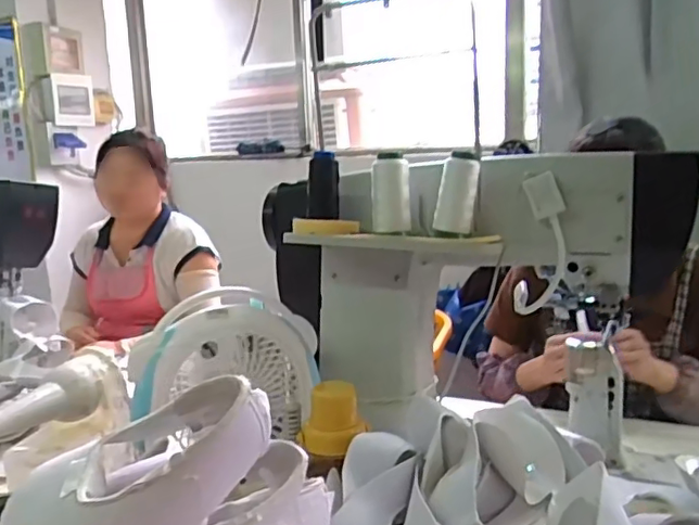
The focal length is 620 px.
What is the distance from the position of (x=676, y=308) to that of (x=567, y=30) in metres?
1.504

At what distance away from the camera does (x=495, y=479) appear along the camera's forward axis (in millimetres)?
648

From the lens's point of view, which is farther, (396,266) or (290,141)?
(290,141)

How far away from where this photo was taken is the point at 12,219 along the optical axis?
4.176 feet

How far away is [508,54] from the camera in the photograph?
239.0 centimetres

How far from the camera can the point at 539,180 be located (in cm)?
79.3

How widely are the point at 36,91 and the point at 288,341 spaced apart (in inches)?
87.96

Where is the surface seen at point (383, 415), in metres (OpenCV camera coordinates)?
(0.050, 0.223, 0.900)

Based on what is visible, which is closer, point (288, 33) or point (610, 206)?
point (610, 206)

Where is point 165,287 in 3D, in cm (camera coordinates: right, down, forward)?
(-48.5, 6.7, 163.5)

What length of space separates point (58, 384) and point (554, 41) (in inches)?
81.28

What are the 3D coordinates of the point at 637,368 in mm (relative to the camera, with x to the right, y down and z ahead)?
(489, 180, 1052)

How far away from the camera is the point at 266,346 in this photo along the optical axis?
838mm

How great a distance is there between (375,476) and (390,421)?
0.828 feet

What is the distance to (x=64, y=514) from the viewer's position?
1.268 ft

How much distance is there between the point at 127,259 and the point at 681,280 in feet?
4.328

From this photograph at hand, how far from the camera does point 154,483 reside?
0.382 meters

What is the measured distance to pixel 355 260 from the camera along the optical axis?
930 mm

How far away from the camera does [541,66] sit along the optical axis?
228.9cm

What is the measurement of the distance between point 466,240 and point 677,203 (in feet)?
0.911

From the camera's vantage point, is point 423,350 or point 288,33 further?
point 288,33

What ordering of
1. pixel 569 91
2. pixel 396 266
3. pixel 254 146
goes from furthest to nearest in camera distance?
1. pixel 254 146
2. pixel 569 91
3. pixel 396 266

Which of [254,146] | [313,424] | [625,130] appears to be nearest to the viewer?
[313,424]
